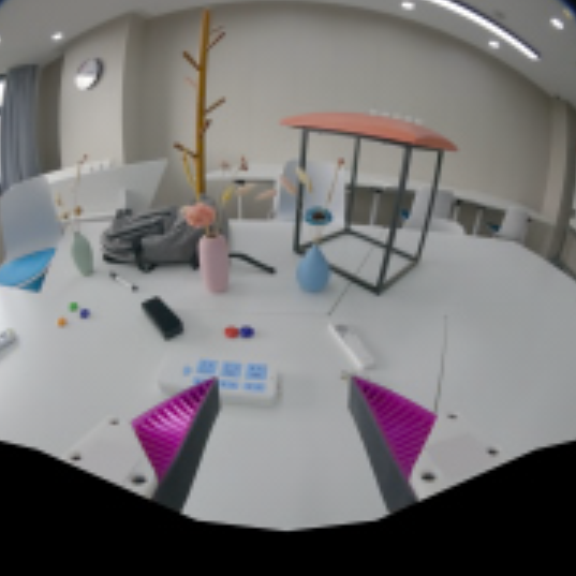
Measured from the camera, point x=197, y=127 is 113.6 centimetres away.
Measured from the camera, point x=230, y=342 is 59.3 centimetres away.
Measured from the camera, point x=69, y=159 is 210.3 centimetres away.
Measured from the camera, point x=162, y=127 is 238.6 centimetres away.
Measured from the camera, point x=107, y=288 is 72.5 centimetres away.
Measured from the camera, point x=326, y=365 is 55.2 centimetres away.
